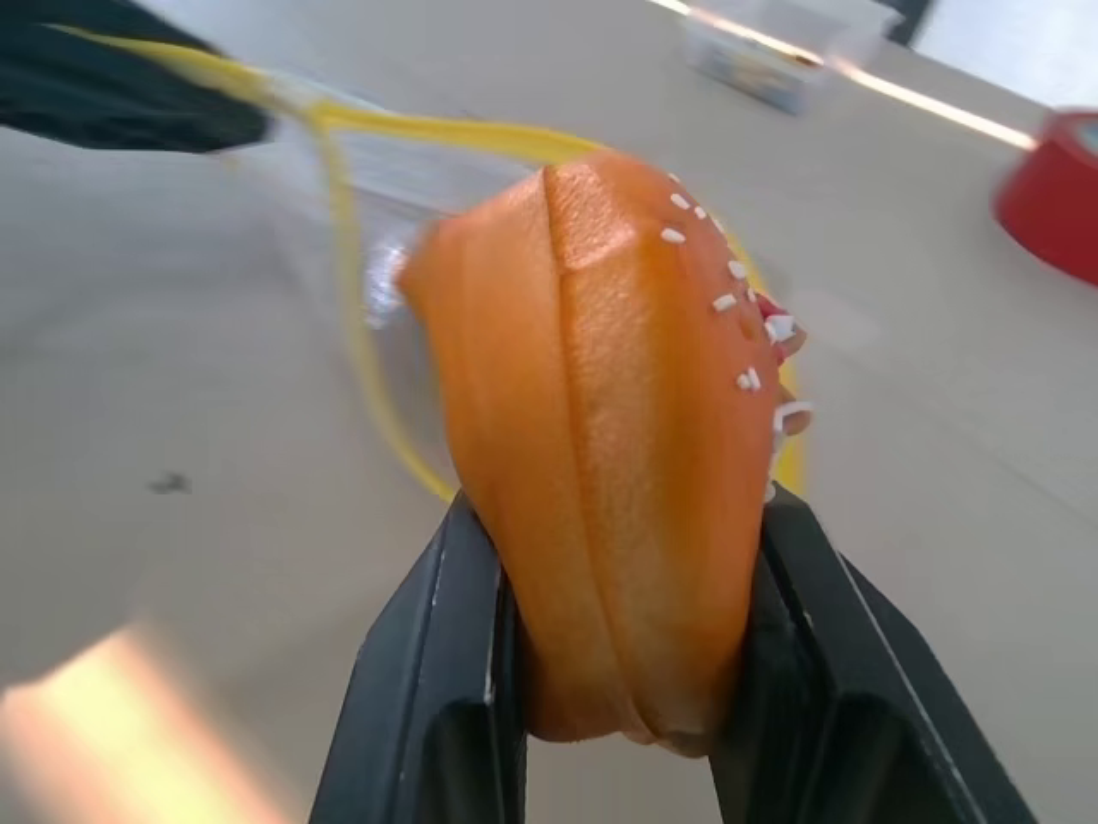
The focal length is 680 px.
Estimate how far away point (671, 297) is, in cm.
6.2
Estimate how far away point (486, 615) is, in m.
0.060
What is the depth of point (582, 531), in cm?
6.0
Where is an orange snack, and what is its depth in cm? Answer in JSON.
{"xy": [585, 304], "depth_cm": 6.2}
